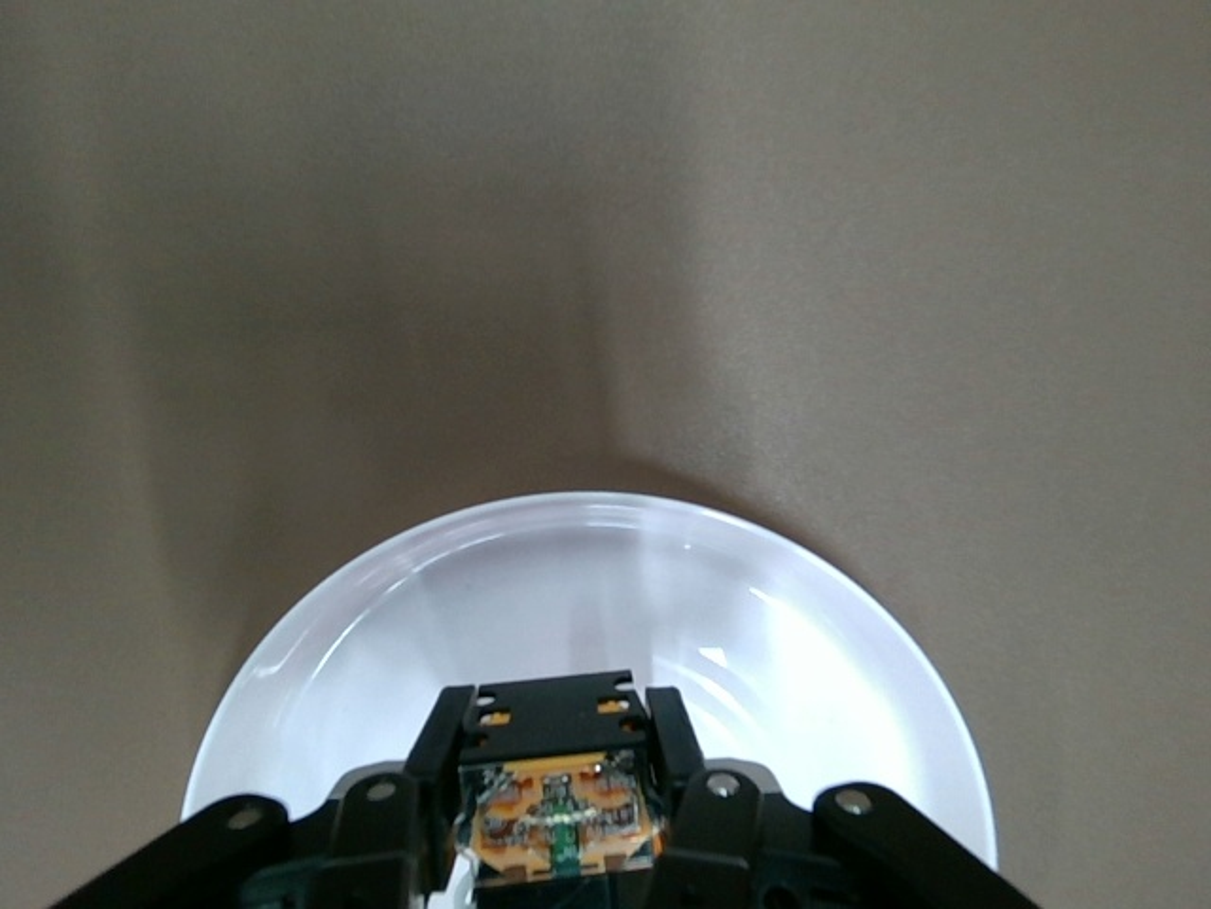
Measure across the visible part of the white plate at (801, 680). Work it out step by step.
Actual size ~ 15.3 cm
Edges: (260, 645), (944, 688)
Apparent size = sqrt((944 - 260)**2 + (688 - 645)**2) = 685 px
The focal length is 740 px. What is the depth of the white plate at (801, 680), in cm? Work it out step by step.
Distance = focal length * actual size / apparent size = 740 * 15.3 / 685 = 16.5 cm
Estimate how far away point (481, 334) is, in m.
0.168
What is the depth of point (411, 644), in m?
0.170
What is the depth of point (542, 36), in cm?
16.2
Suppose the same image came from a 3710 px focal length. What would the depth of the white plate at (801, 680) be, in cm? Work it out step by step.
Distance = focal length * actual size / apparent size = 3710 * 15.3 / 685 = 82.9 cm
